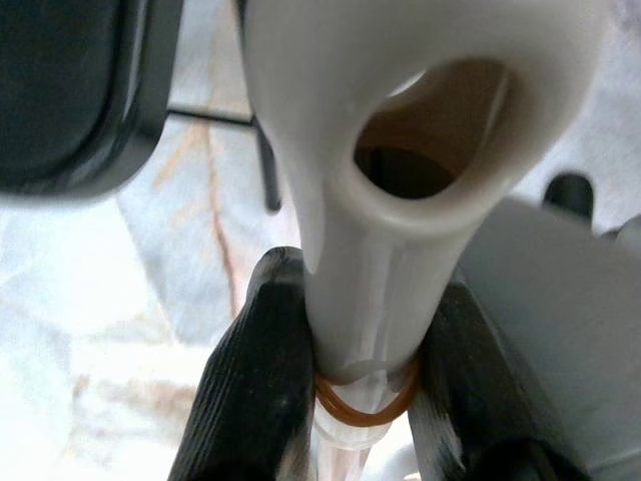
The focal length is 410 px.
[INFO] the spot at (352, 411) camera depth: 76 mm
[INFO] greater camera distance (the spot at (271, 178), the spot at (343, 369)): the spot at (271, 178)
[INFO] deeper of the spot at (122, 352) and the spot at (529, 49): the spot at (122, 352)
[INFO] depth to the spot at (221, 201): 643 mm
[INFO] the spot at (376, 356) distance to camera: 66 mm
